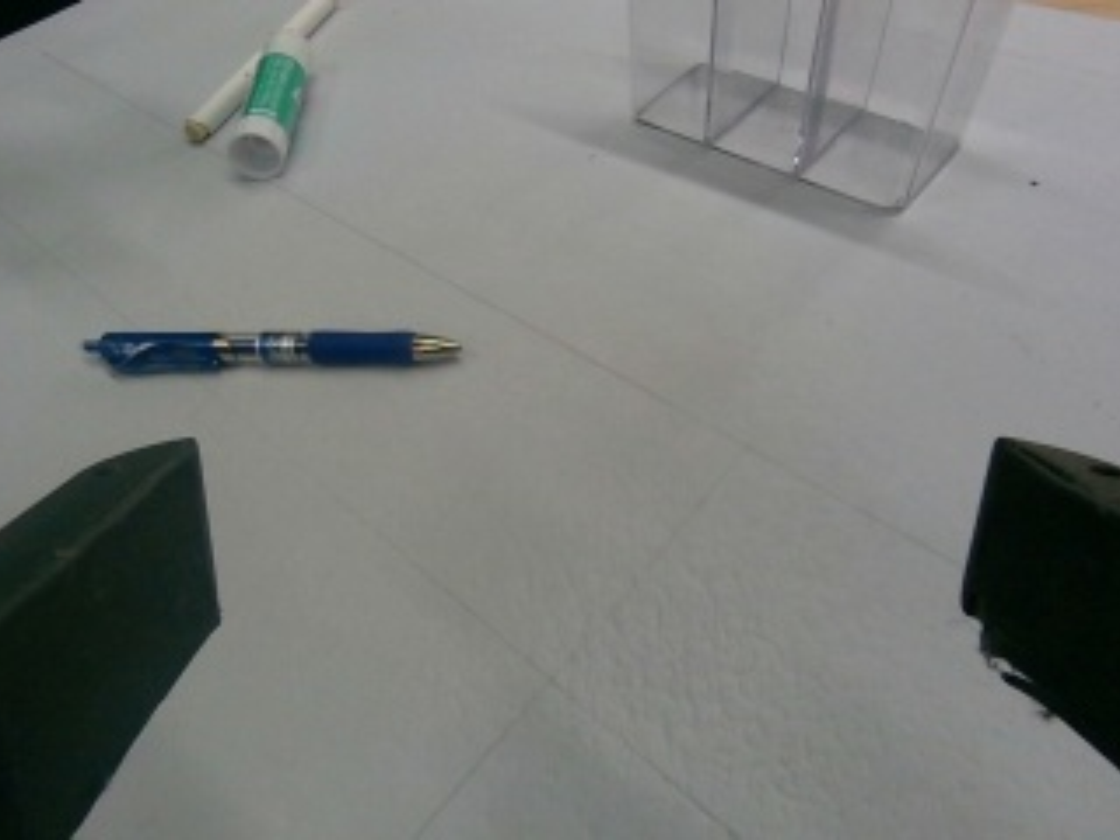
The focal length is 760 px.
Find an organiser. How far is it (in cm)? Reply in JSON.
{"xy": [824, 89], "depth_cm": 27.0}
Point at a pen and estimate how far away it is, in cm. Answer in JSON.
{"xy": [134, 351], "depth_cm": 28.3}
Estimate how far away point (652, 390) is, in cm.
25.0
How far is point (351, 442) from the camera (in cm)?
25.3
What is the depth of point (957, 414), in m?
0.230
